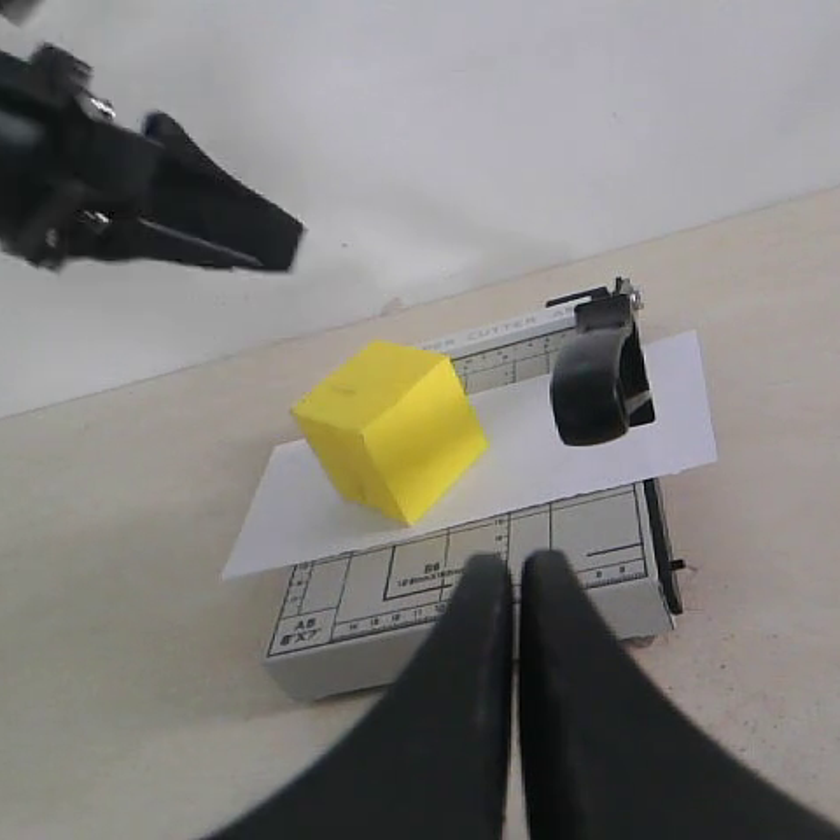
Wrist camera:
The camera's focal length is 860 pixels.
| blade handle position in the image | <595, 384> |
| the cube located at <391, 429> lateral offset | left by 55 millimeters |
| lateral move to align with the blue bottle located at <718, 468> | no blue bottle in this image |
